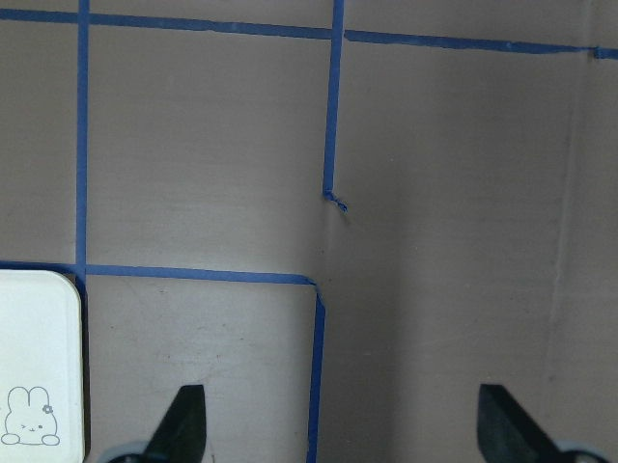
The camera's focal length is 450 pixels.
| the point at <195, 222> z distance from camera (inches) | 17.3 |
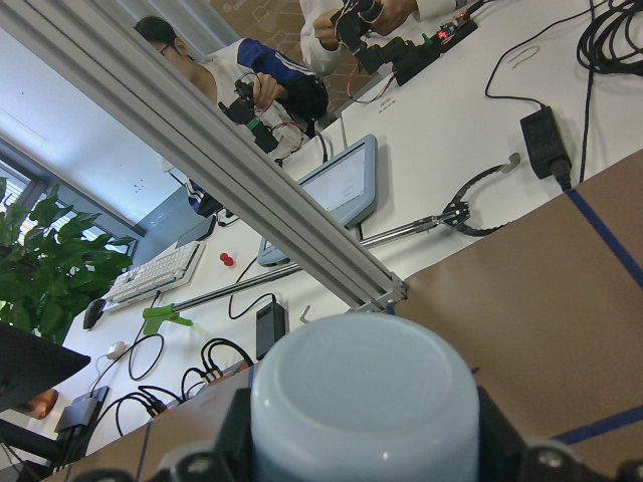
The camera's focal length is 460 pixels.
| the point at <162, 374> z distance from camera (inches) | 39.6 |
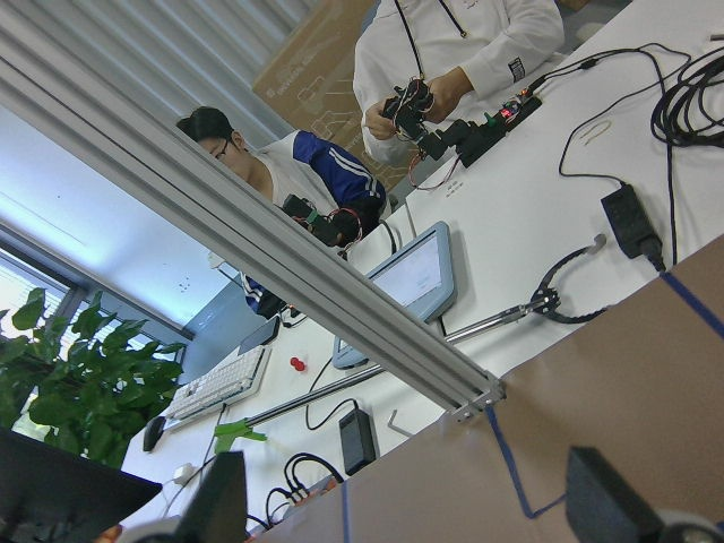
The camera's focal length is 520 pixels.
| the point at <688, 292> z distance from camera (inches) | 20.3 |
